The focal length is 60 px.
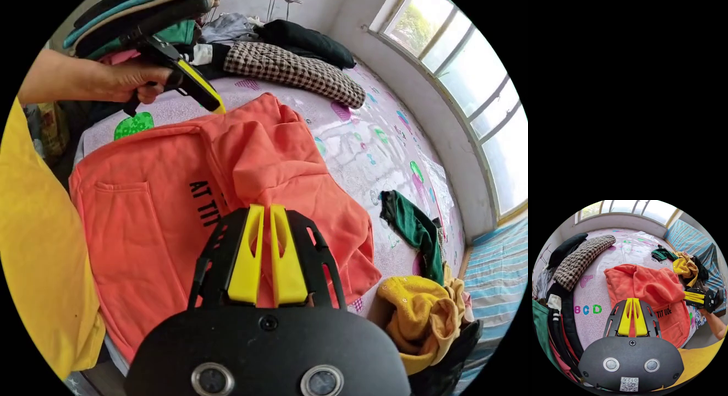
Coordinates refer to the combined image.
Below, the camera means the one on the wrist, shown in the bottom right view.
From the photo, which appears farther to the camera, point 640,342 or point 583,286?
point 583,286

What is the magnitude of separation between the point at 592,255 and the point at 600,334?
43.2 centimetres

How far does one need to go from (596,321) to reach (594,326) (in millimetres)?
26

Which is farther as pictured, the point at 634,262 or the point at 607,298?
the point at 634,262

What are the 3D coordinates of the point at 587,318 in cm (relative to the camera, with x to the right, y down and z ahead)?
(-19.4, 8.4, 20.5)

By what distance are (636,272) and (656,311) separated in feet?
0.743

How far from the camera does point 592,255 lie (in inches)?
9.46

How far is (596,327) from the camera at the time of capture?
203 mm

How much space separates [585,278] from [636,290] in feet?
0.961

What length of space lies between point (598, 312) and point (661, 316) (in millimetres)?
319

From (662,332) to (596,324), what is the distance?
0.337m

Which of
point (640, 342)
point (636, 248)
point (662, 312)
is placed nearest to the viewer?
point (640, 342)

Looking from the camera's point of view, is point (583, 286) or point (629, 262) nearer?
point (583, 286)

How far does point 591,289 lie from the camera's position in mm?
246

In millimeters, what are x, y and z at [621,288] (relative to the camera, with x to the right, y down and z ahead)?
(-38, -47, 241)

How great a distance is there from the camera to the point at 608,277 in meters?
0.235

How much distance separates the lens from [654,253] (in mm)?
443

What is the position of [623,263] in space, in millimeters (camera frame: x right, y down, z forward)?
(-45, -243, 338)

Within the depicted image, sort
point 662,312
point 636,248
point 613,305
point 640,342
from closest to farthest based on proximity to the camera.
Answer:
point 640,342
point 613,305
point 662,312
point 636,248

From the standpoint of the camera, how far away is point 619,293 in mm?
235

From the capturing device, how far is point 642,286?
0.839 ft

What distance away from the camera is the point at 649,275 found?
26.6 centimetres

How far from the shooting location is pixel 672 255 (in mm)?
492
